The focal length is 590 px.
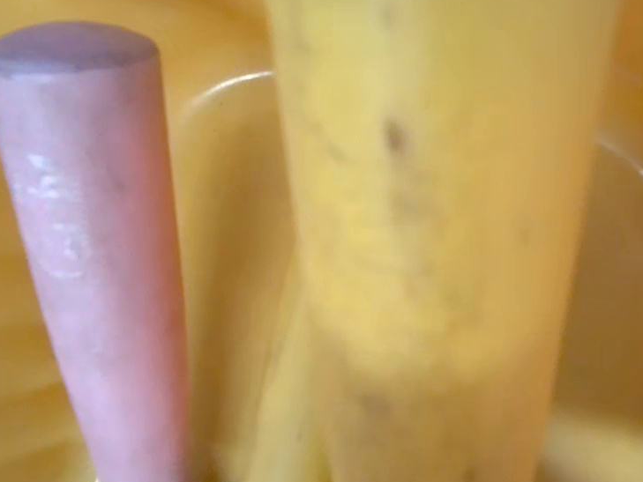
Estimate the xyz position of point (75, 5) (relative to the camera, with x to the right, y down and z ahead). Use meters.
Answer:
(-0.043, -0.040, 0.112)

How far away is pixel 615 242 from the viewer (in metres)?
0.12

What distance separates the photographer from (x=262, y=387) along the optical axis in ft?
0.49

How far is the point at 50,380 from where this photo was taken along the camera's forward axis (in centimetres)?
15.0

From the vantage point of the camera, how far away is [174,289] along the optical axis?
0.380 feet

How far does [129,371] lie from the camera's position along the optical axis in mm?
115

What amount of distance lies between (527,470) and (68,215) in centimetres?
7.7

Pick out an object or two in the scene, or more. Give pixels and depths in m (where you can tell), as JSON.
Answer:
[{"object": "pink-handled purple shovel", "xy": [92, 260], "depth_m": 0.104}, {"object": "yellow scoop-bladed shovel", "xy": [442, 167]}]

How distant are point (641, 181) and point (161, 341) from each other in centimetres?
10.0

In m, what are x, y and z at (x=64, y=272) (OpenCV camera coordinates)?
(-0.041, 0.004, 0.105)

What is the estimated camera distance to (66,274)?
0.345 ft

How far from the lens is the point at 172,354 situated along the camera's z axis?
0.12 m

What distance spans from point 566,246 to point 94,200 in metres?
0.08

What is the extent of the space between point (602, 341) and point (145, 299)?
9.2 centimetres

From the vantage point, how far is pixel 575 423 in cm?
12.5
